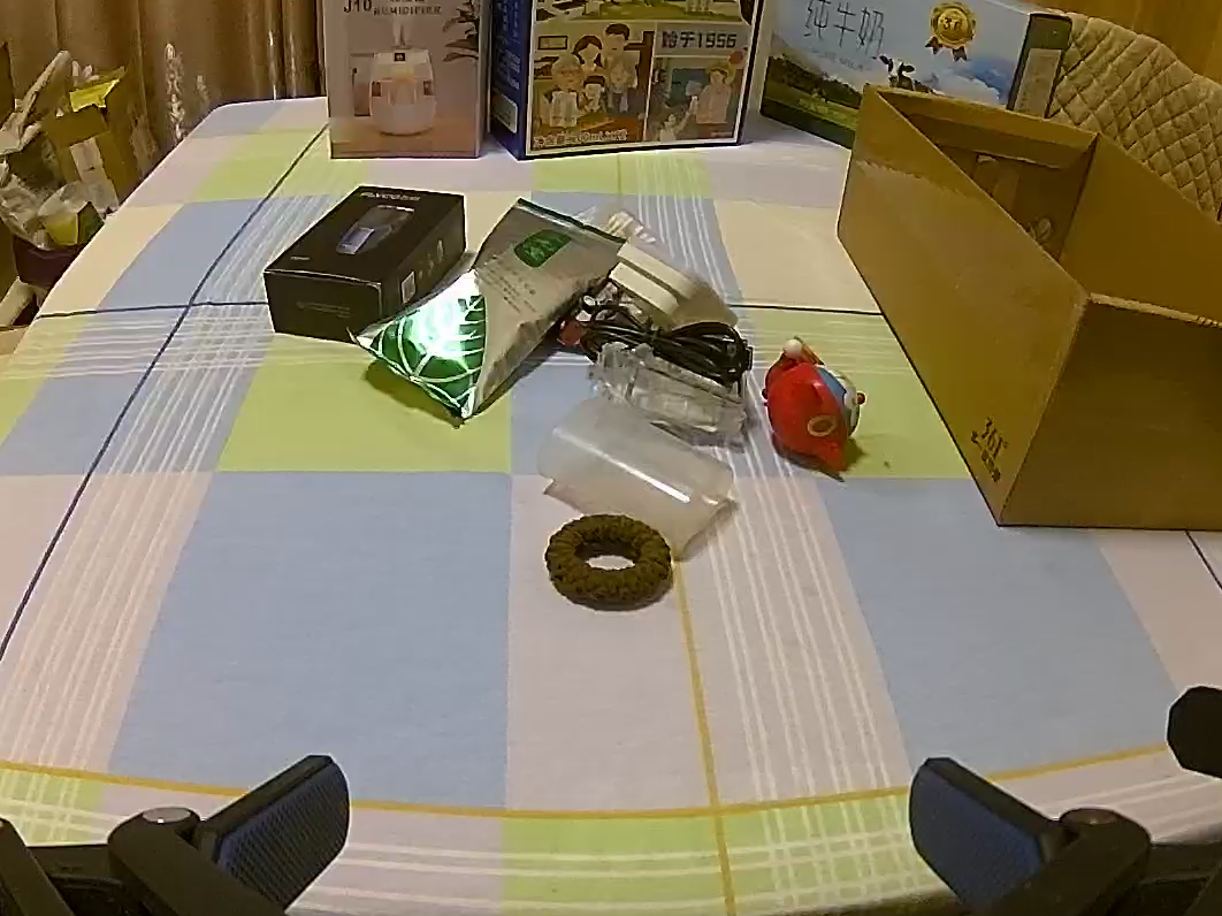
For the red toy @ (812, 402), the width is 5 cm.
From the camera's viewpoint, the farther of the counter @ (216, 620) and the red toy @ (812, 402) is the red toy.
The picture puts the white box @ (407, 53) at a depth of 60 cm.
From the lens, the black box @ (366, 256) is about 46 cm away.
